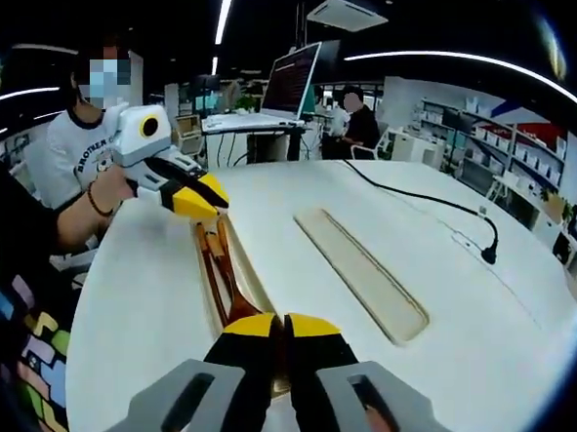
Is the spot at pixel 276,67 less than 30 cm out from the lens? Write 1 for yes and 0 for no.
0
what is distance of the spot at pixel 348,352 to the camera
I need it in cm.
6.5 cm
Is the spot at pixel 382,219 farther from the camera than the spot at pixel 282,277? Write 1 for yes and 0 for no.
1
How far back from the lens is the spot at pixel 434,353? I need it in cm.
12.1 cm
What's the spatial distance between the spot at pixel 380,285 and the spot at pixel 276,67? I need it in cm.
78.9 cm
What's the length of the vector from the spot at pixel 341,166 to the spot at pixel 382,219? I need it in cm.
30.1 cm
